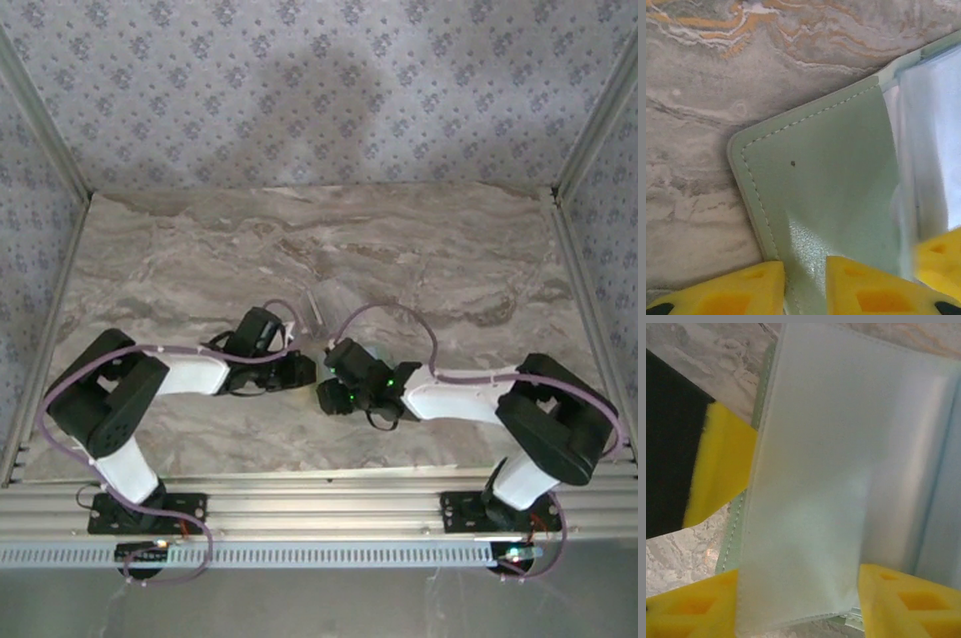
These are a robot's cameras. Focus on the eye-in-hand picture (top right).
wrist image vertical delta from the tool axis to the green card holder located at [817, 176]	up by 2.4 cm
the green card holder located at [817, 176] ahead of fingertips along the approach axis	1.9 cm
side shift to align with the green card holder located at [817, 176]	right by 0.5 cm
